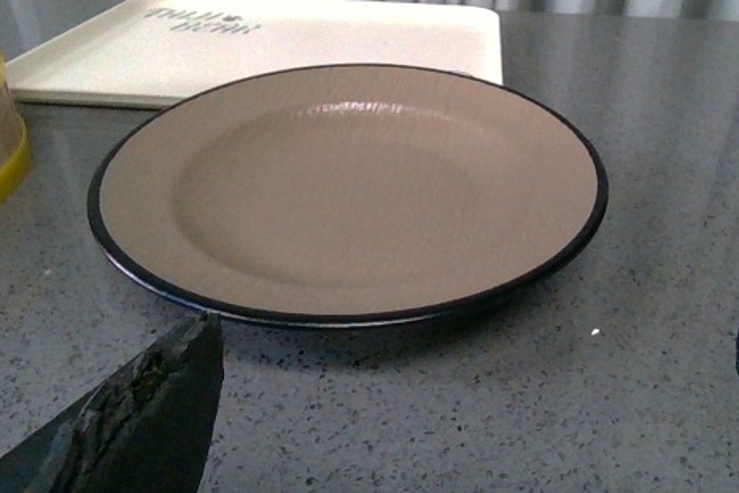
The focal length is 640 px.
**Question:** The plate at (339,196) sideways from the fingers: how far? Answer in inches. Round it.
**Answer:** 2 inches left

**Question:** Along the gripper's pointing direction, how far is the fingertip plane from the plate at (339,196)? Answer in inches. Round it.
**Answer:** 8 inches

